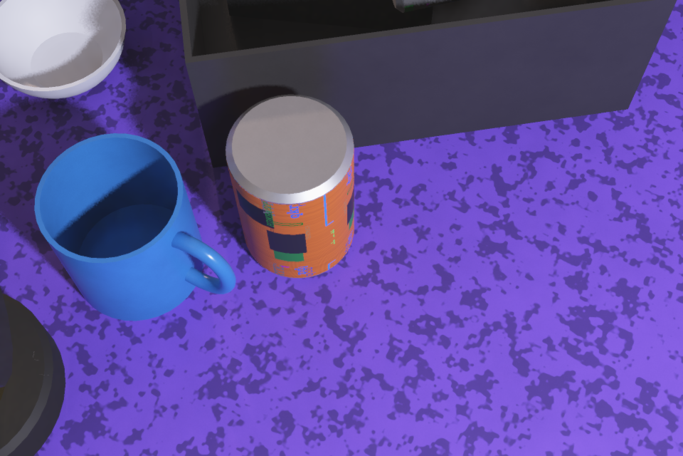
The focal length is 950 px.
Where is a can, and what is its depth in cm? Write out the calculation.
Pixel: (294, 184)
Edge pixels: (233, 186), (353, 186)
Apparent size = 353 - 233 = 120 px
Actual size ≈ 7.1 cm
Depth = focal length * actual size / apparent size = 950 * 7.1 / 120 = 56.2 cm
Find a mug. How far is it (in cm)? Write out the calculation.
Pixel: (119, 218)
Edge pixels: (79, 142), (169, 311)
Apparent size = sqrt((169 - 79)^2 + (311 - 142)^2) = 191 px
Actual size ≈ 12.1 cm
Depth = focal length * actual size / apparent size = 950 * 12.1 / 191 = 60.2 cm
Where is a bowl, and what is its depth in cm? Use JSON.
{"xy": [59, 45], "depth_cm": 71.0}
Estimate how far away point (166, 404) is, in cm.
58.7
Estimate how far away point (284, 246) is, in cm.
57.8
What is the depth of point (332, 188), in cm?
53.3
